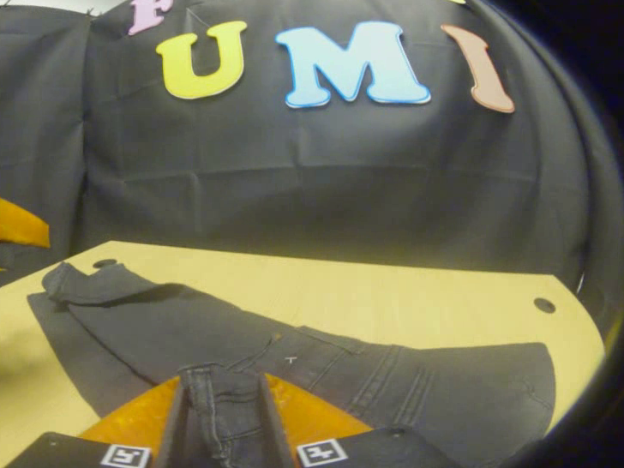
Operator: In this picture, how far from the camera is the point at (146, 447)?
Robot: 0.052 m
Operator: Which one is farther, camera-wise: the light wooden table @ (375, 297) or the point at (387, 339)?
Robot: the light wooden table @ (375, 297)
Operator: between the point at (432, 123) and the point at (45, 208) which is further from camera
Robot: the point at (45, 208)
